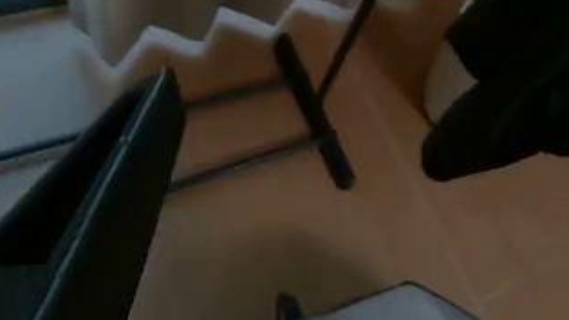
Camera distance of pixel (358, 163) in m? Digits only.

1.39

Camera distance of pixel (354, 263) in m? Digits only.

1.29

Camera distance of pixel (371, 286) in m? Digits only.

1.28

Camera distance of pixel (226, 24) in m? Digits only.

1.47

